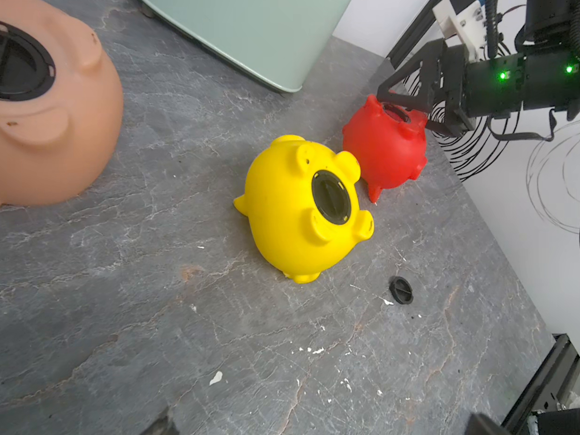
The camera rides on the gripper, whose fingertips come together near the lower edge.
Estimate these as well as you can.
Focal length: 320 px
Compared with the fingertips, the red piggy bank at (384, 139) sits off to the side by 0.082 m right.
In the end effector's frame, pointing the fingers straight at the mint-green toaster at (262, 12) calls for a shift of 0.065 m left and 0.149 m up.
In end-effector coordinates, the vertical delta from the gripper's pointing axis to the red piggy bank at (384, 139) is 0.021 m up.
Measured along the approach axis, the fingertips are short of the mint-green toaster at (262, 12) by 0.366 m.
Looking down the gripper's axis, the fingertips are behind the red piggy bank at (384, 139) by 0.355 m.
